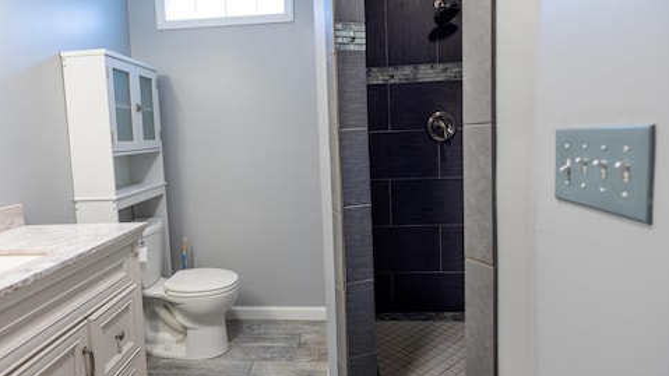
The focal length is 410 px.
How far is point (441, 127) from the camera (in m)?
2.535
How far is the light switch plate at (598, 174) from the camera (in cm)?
54.1
